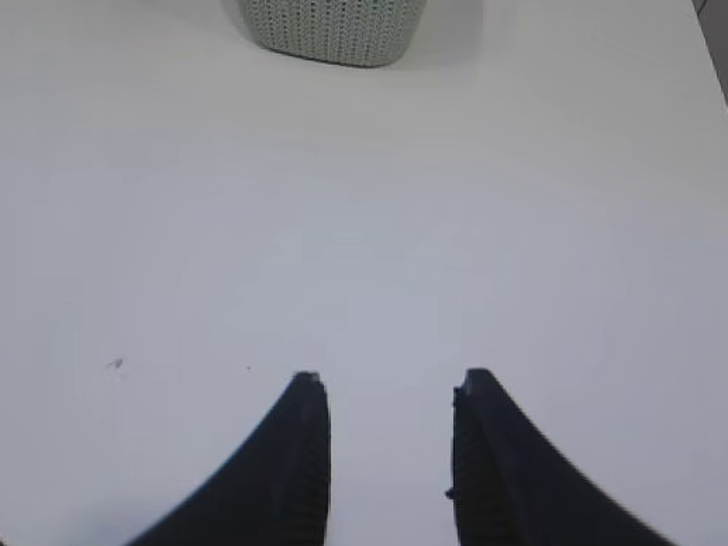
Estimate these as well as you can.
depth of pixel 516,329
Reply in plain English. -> Around 39.8 centimetres.
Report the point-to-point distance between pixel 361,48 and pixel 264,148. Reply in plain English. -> ~11.2 centimetres
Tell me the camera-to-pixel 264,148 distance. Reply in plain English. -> Estimated at 46.8 centimetres.
